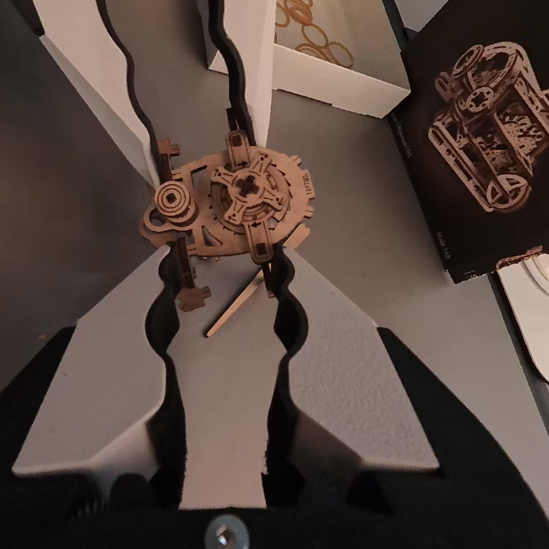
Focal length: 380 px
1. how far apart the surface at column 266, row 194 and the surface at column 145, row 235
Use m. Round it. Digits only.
0.05
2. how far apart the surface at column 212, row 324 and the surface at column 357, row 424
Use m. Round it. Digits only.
0.14
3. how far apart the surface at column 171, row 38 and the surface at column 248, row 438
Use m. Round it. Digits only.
0.26
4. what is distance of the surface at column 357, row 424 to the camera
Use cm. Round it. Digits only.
7
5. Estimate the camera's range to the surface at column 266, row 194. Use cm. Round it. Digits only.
14
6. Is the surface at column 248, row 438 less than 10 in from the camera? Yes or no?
Yes
